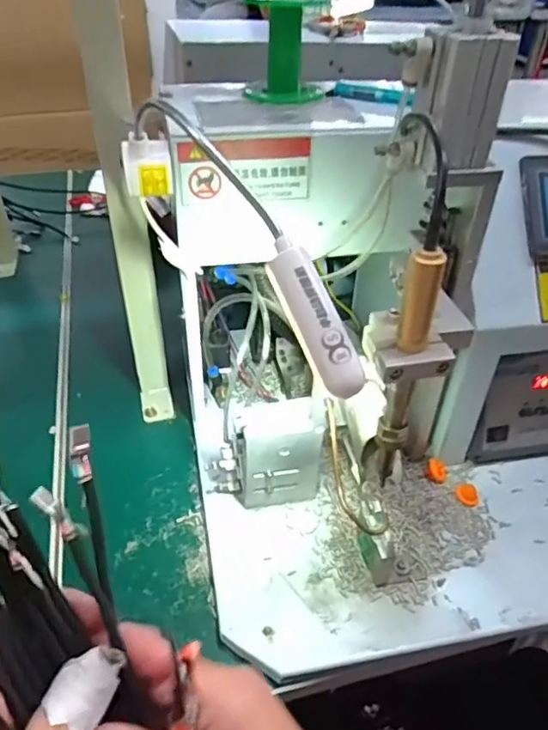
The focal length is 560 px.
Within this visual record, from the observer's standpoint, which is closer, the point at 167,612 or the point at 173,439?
the point at 167,612

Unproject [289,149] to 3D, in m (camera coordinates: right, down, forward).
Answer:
(0.011, -0.153, 0.401)

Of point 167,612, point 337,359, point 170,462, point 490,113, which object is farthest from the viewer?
point 170,462

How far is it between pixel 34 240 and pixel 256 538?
61.4 cm

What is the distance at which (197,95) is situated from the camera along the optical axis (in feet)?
1.52

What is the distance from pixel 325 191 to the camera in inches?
16.76

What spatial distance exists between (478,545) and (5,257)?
68.1 cm

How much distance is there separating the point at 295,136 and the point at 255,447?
0.23m

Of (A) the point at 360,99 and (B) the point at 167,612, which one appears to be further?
(A) the point at 360,99

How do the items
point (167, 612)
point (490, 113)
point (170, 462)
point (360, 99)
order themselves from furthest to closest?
point (170, 462) → point (360, 99) → point (167, 612) → point (490, 113)

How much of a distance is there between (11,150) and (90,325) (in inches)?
42.44

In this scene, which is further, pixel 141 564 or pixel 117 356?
pixel 117 356

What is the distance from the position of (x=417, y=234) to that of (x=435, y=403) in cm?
15.0

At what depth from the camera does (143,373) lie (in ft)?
1.88

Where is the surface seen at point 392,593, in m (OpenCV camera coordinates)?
(0.086, 0.166, 0.411)

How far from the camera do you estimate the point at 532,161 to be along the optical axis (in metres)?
0.42

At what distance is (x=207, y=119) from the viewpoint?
0.41 m

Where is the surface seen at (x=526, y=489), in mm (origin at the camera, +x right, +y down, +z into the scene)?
(219, 108, 489)

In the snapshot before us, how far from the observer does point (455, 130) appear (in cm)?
32.3

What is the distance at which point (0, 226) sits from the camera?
29.48 inches

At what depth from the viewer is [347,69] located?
671 mm

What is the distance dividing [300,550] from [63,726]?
25.8 cm

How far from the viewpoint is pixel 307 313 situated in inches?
11.29
